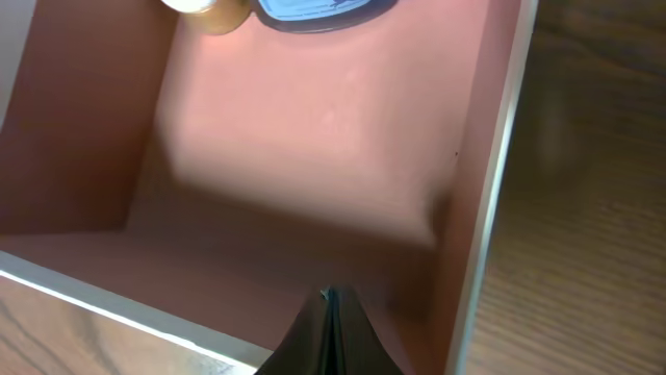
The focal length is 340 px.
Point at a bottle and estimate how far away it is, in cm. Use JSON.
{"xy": [331, 17], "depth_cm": 17.8}
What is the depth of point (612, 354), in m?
0.15
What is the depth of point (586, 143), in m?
0.16
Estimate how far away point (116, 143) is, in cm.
18.9
